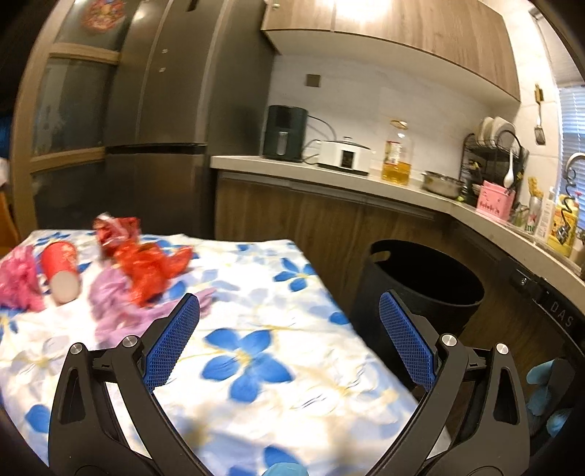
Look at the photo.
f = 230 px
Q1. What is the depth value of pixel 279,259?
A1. 445 millimeters

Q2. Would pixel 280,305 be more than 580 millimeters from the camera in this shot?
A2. No

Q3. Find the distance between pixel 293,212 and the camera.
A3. 862 millimeters

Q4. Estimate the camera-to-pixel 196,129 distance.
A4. 708 millimeters

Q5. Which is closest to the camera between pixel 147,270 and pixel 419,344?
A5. Pixel 419,344

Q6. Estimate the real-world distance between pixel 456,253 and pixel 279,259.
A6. 635 millimeters

